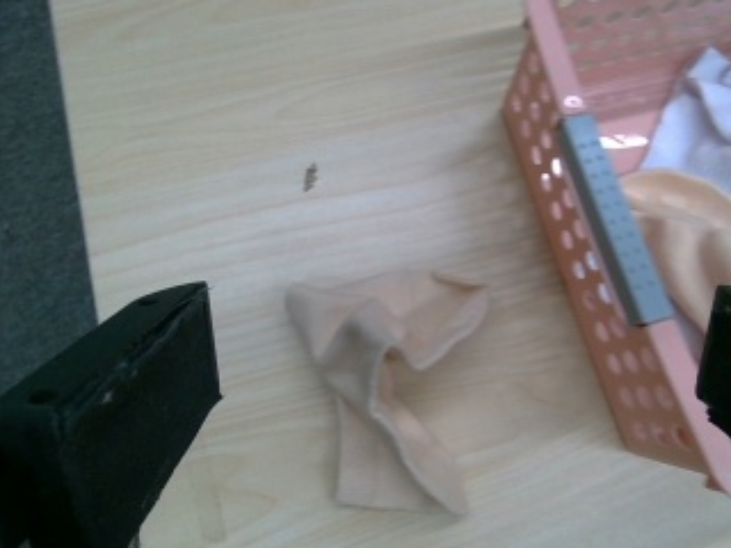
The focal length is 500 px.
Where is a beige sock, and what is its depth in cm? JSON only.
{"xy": [384, 323], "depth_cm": 22.3}
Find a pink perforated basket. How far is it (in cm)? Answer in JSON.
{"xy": [611, 49], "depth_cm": 25.3}
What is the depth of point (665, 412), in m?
0.19
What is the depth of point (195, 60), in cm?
26.8
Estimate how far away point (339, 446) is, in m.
0.23
